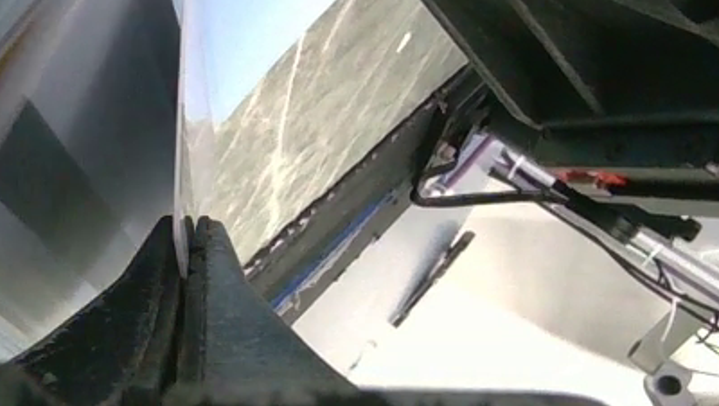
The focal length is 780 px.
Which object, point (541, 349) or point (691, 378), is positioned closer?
point (691, 378)

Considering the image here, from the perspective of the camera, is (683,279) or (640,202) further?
(683,279)

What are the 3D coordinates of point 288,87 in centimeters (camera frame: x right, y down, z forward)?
(-2.3, -3.7, 24.9)

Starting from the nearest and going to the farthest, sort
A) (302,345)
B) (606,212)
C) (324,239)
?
(302,345) → (324,239) → (606,212)

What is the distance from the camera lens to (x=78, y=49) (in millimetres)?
107

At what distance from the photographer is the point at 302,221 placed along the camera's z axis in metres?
0.361

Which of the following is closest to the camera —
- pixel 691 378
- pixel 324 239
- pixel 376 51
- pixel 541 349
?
pixel 376 51

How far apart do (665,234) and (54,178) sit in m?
0.432

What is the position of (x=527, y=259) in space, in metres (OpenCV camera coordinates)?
(0.246, 0.083, 1.241)

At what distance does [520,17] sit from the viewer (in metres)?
0.170

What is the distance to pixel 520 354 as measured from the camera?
1298 mm

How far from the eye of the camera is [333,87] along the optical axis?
0.286 m

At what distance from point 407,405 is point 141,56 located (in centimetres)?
10.3

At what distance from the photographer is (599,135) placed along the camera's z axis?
0.610 feet

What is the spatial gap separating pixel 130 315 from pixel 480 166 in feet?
1.515

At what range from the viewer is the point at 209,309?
96 millimetres

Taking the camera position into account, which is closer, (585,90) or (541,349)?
(585,90)

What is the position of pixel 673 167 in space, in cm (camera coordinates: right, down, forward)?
(6.2, -0.7, 16.8)

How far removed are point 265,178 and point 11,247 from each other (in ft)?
0.584

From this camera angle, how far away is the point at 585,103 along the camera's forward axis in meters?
0.187

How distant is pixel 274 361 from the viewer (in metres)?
0.081

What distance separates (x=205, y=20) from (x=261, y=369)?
101mm

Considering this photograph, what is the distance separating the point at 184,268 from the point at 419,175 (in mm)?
389
